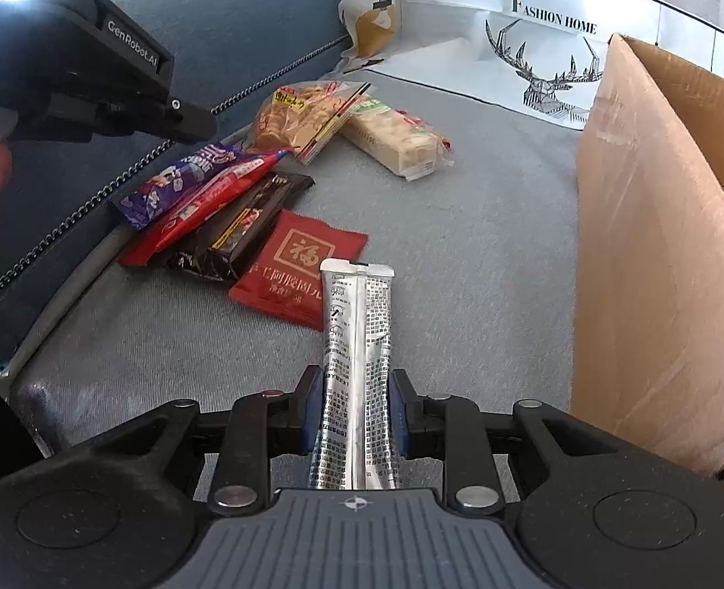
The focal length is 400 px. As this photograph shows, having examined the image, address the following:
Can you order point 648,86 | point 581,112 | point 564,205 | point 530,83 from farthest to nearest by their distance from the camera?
point 530,83 → point 581,112 → point 564,205 → point 648,86

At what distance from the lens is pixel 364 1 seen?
0.422 metres

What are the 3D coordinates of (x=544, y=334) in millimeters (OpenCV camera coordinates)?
(103, 23, 215)

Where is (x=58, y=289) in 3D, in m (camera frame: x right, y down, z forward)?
(-0.199, -0.002, 0.216)

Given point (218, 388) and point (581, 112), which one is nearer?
point (218, 388)

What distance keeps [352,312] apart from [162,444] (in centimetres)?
9.5

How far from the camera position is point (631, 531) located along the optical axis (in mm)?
43

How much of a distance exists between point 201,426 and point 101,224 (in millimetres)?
224

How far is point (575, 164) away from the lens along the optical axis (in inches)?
13.09

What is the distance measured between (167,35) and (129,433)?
0.286 meters

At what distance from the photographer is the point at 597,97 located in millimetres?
285

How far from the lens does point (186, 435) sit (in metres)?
0.078

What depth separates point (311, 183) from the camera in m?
0.292

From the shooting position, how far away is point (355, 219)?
0.270 metres

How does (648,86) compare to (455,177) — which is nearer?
(648,86)

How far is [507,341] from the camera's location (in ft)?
0.696

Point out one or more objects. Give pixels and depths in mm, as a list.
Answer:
- grey sofa seat (498, 243): 260 mm
- silver foil stick pack (357, 347): 145 mm
- red pack (208, 205): 236 mm
- open cardboard box (663, 254): 120 mm
- purple pack (180, 183): 266 mm
- pale biscuit pack (394, 141): 292 mm

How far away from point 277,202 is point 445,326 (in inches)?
5.26
